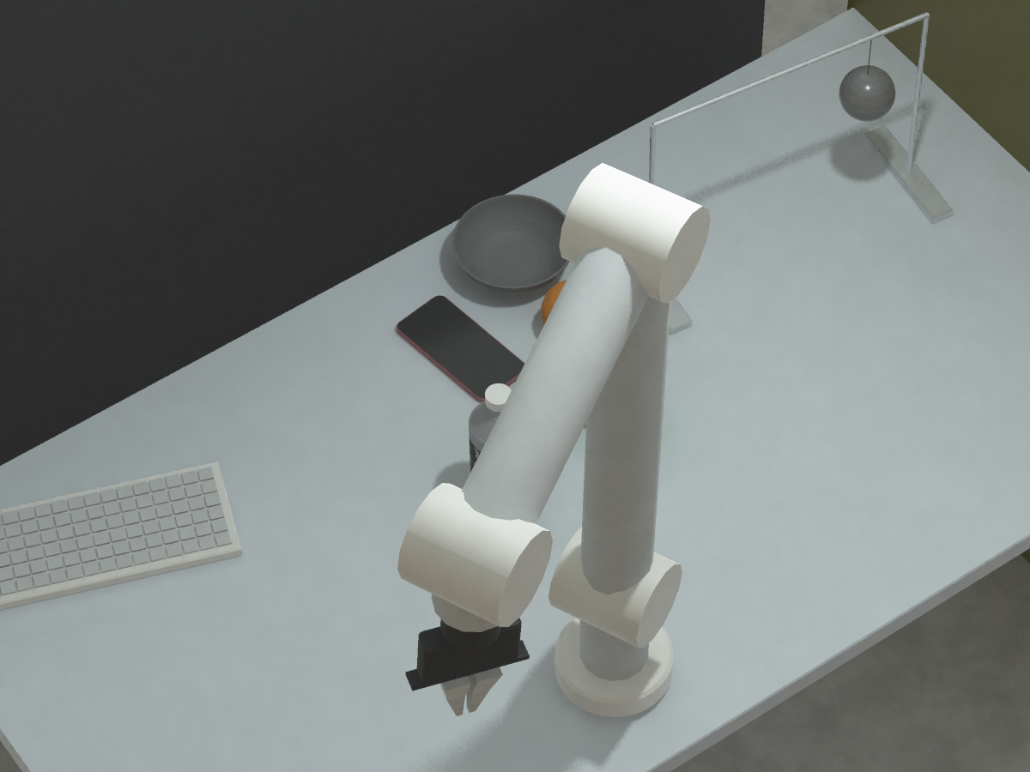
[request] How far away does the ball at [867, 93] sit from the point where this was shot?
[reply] 13.0ft
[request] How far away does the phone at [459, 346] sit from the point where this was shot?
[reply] 13.2ft
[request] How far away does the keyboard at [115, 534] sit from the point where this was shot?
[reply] 12.6ft
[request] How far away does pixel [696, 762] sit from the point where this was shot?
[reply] 14.7ft
